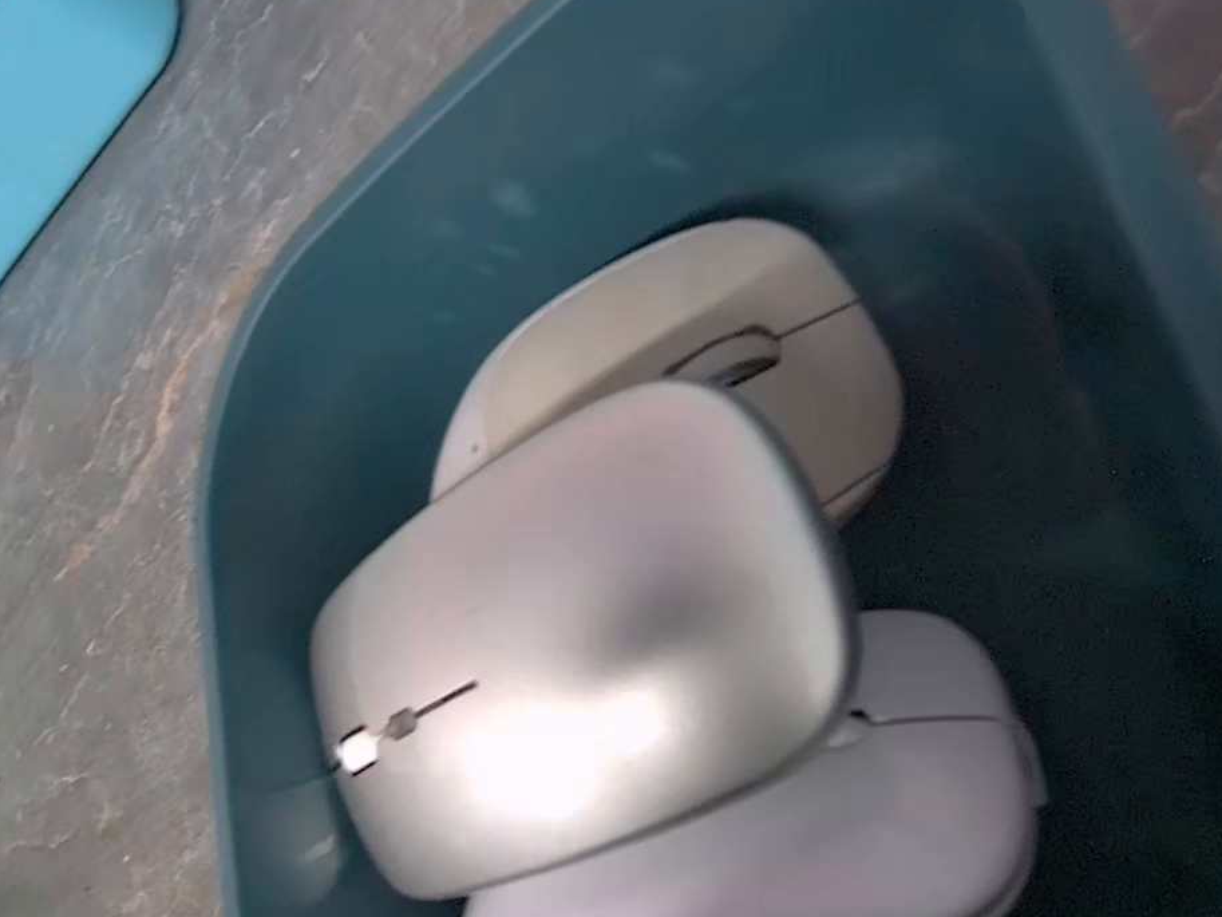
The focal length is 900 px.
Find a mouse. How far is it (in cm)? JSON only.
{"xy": [734, 308], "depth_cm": 15.1}
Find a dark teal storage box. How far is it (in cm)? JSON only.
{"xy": [833, 51], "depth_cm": 13.5}
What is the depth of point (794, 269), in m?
0.151
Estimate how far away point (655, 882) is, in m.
0.128
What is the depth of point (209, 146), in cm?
32.9
